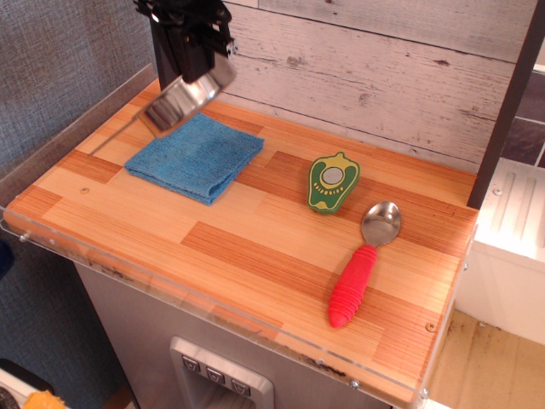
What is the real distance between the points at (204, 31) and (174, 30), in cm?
2.2
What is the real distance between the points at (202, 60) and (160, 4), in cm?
5.4
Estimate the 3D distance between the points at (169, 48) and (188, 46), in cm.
2.9
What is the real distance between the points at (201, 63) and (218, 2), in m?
0.058
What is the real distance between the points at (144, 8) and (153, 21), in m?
0.026
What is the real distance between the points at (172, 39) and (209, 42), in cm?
4.3
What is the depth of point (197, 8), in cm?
33.4
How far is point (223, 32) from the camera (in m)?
0.333
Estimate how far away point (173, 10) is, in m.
0.340
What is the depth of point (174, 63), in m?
0.389
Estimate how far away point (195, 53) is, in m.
0.362
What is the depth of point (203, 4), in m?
0.336
